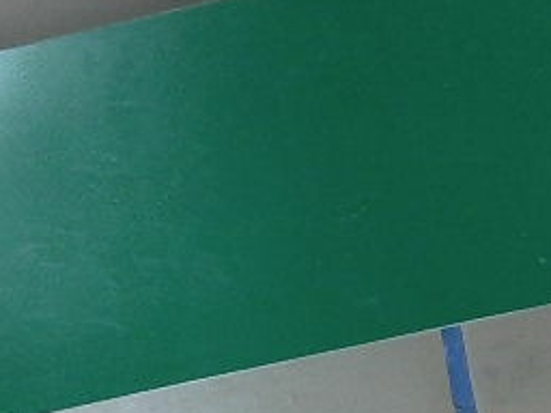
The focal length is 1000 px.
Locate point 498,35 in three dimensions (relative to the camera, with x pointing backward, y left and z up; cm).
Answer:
(-39.1, -8.7, 6.7)

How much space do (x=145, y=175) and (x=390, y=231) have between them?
10.1 cm

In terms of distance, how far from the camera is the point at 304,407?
480 millimetres

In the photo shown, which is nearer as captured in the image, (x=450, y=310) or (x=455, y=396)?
(x=450, y=310)

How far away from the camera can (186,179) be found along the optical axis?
0.41 metres

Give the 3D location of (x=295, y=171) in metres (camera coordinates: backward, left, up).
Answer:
(-0.404, -0.008, 0.014)

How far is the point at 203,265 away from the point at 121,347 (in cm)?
4.8

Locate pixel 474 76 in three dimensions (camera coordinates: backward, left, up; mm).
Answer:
(-394, -79, 52)

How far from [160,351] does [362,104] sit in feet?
0.43

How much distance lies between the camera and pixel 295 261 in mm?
406

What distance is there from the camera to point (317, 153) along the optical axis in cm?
40.3

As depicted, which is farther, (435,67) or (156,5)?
(156,5)

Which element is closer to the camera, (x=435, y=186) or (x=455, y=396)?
(x=435, y=186)

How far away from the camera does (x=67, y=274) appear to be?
418mm

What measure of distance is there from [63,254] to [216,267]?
0.205 ft

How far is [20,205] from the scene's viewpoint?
1.376 feet

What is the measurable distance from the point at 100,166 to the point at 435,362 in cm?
18.1

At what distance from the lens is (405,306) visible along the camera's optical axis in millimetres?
400

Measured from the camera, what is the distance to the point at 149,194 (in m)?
0.41

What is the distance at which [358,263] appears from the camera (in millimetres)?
402

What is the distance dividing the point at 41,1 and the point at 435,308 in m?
0.24
